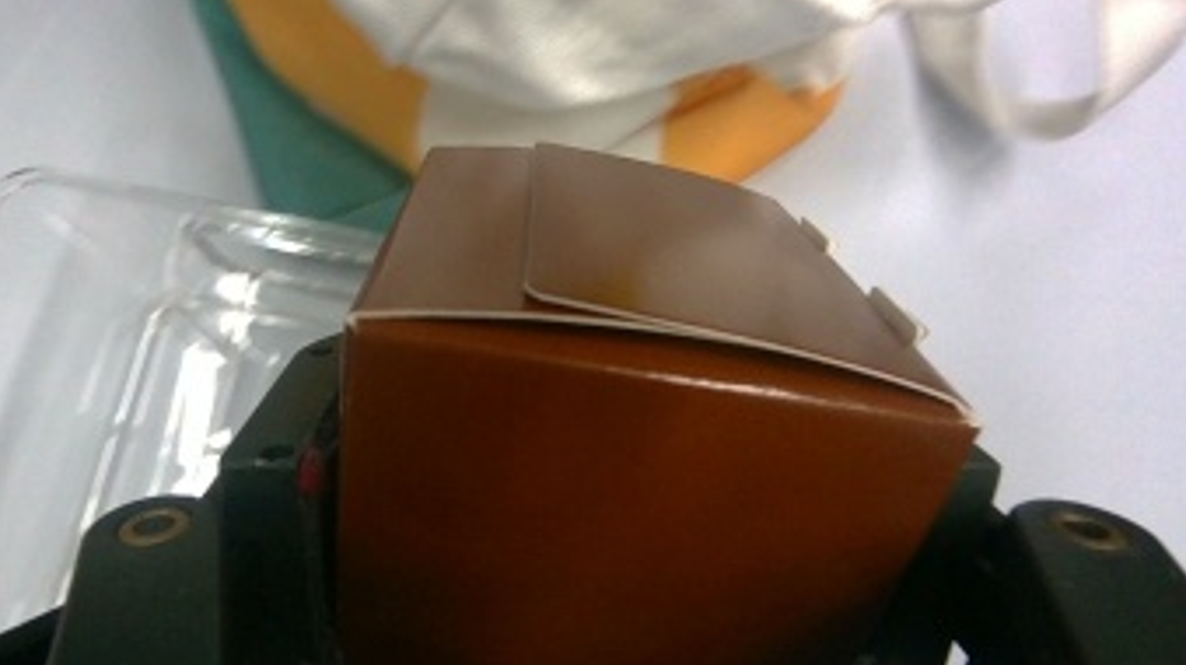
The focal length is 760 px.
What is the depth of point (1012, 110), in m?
0.225
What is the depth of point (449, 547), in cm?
7.4
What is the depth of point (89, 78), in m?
0.246
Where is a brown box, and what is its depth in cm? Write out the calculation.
Position in the image: (655, 435)
Opposite edges: (345, 460), (953, 479)
Span in pixels = sqrt((953 - 345)^2 + (479 - 460)^2) = 608 px
Real span ≈ 5.6 cm
Depth = focal length * real span / span in pixels = 760 * 5.6 / 608 = 7.0 cm
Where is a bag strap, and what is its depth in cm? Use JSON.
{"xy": [1135, 22], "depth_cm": 19.6}
